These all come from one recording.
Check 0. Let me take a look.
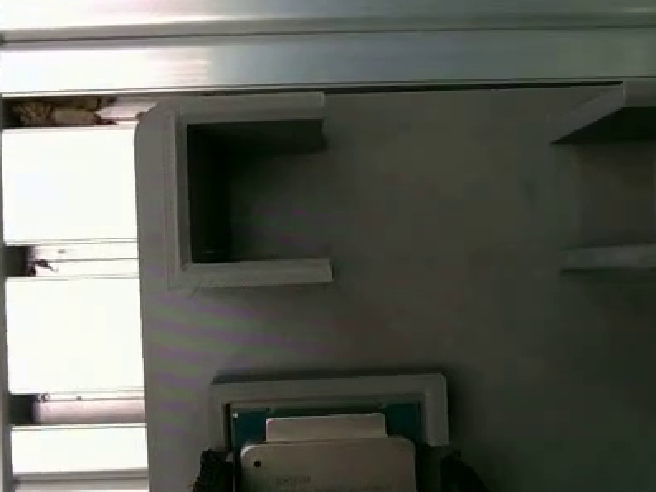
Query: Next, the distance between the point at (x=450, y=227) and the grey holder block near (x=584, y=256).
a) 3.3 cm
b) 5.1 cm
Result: a
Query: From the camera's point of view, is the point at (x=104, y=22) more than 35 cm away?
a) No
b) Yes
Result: a
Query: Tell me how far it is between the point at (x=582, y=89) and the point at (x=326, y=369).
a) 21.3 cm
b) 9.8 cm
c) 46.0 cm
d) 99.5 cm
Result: b
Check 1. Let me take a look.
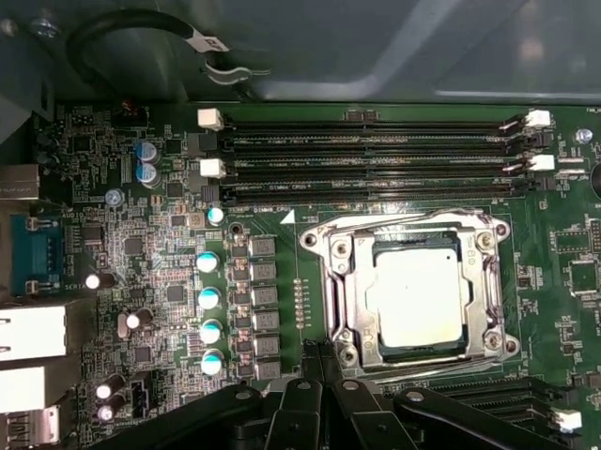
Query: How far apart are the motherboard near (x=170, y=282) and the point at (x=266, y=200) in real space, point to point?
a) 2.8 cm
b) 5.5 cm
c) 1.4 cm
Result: b
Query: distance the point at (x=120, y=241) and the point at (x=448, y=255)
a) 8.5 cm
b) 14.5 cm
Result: b
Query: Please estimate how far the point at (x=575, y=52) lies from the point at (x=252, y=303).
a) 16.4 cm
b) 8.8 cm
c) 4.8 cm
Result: a
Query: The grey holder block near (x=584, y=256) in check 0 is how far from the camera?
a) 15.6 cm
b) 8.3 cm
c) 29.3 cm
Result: a
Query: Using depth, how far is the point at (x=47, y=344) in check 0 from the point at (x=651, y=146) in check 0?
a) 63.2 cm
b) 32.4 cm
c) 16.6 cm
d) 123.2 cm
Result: c
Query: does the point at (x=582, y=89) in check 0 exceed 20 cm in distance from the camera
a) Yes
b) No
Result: b
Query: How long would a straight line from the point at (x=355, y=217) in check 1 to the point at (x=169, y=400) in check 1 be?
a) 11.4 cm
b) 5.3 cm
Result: a
